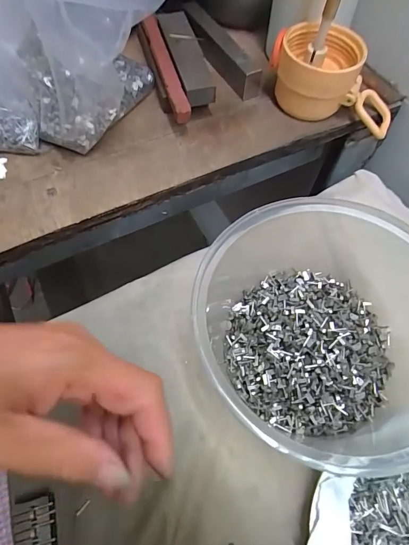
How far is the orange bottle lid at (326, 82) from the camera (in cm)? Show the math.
Edges: (277, 103), (385, 103)
Real size ≈ 8.7 cm
Size in the image = 385 - 277 = 108 px
Focal length ≈ 360 px
Distance from the camera = focal length × real size / size in the image = 360 × 8.7 / 108 = 29.0 cm
